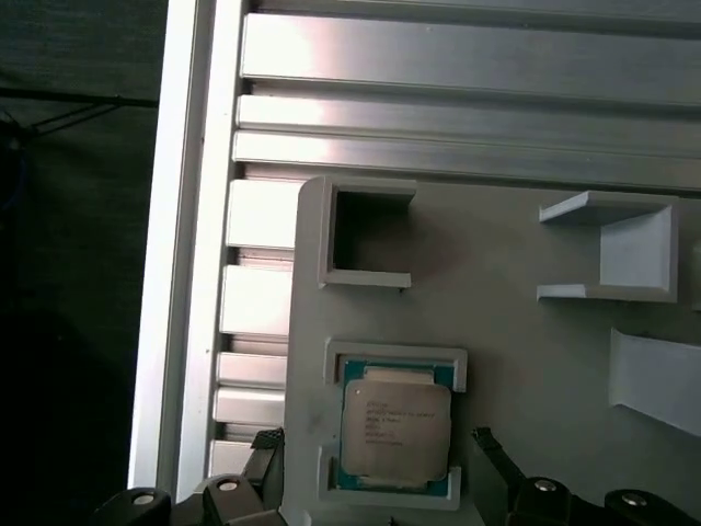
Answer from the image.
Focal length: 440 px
### The spot at pixel [544, 174] — depth?
19.9 cm.

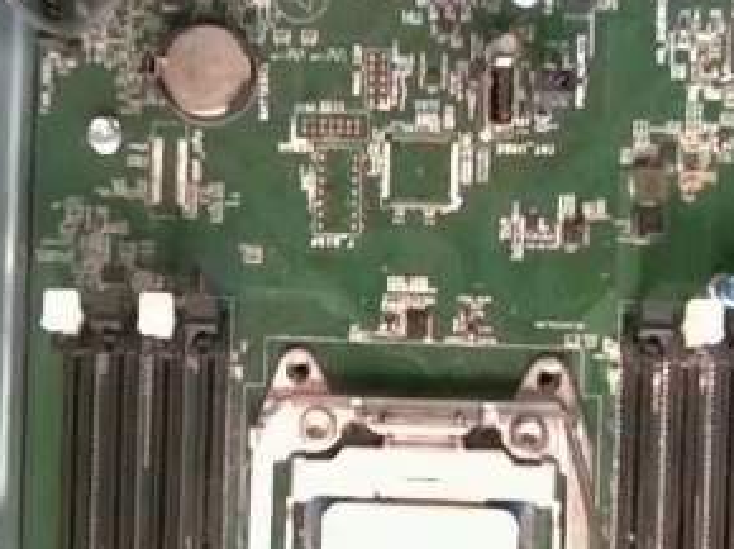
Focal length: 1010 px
### The metal-framed socket at [287, 504] — depth?
22.2 cm.

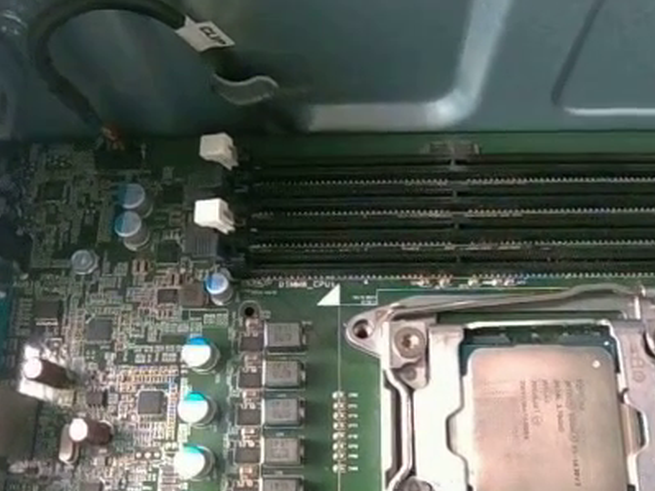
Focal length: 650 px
### The motherboard at [317, 449] — depth?
17.0 cm.

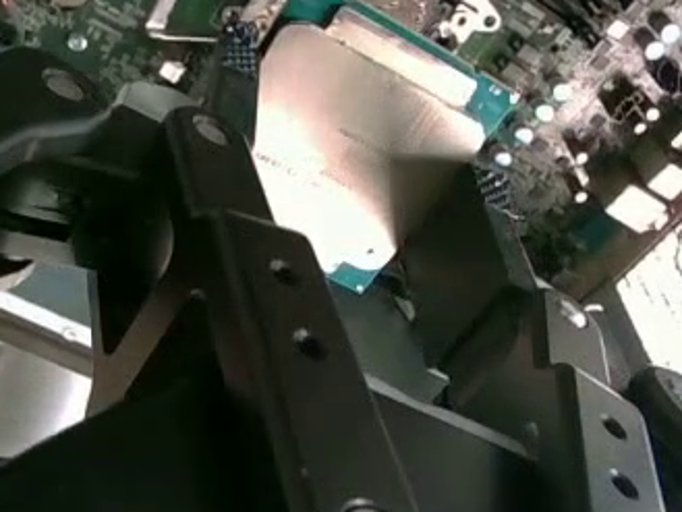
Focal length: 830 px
### The cpu at [357, 131] — depth?
14.5 cm.

